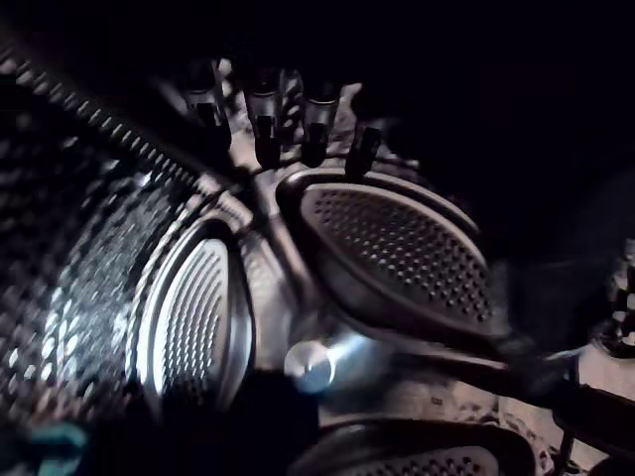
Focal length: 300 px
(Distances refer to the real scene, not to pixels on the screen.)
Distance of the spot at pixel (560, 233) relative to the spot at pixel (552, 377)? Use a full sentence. The straight-line distance between the spot at pixel (552, 377) and the spot at pixel (560, 233) is 0.092m.
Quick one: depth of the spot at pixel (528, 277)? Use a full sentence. The distance between the lens and the spot at pixel (528, 277) is 0.140m.
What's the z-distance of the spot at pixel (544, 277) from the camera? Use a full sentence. The z-distance from the camera to the spot at pixel (544, 277) is 0.137m.
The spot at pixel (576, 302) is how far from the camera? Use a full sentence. The estimated depth of the spot at pixel (576, 302) from the camera is 0.138m.
